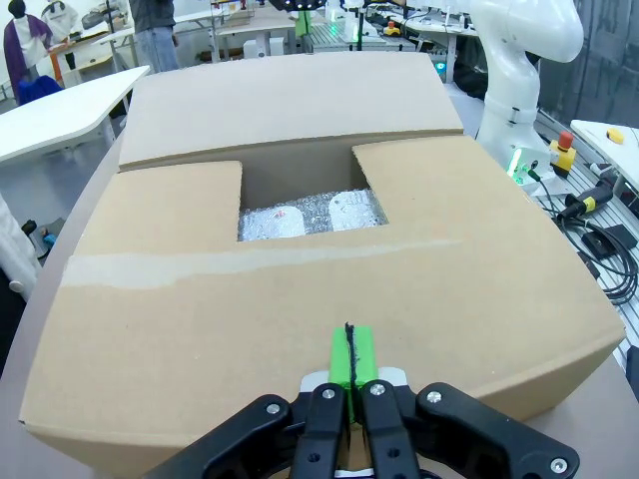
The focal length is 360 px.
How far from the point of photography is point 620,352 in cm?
39.1

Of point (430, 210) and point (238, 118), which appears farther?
point (238, 118)

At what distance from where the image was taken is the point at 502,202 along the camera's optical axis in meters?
0.25

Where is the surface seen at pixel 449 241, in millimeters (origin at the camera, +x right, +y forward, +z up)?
(82, 216, 1)

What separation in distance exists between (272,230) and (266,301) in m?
0.10

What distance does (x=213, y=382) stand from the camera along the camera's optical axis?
15.2cm

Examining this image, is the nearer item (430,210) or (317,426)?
(317,426)

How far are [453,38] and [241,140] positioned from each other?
2221 millimetres

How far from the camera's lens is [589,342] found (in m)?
0.15

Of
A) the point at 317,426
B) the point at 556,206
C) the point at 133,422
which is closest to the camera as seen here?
the point at 317,426

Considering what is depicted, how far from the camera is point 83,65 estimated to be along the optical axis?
2752 millimetres

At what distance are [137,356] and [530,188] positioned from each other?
0.75 meters

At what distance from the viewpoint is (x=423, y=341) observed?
165mm

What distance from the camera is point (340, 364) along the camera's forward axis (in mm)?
119

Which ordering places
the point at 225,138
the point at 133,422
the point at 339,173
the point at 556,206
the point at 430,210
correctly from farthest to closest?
the point at 556,206, the point at 339,173, the point at 225,138, the point at 430,210, the point at 133,422

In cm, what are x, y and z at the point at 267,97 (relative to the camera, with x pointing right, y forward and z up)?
(-4.9, 33.3, 14.4)

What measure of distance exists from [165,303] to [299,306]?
0.07m

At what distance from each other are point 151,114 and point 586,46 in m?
3.66

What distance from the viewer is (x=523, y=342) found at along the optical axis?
0.16 metres

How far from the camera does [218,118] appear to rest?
0.32m

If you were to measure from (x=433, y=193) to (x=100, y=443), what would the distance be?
26.2cm

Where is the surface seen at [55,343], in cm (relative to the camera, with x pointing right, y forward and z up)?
(-15.1, 16.4, -5.7)

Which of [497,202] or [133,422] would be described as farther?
[497,202]
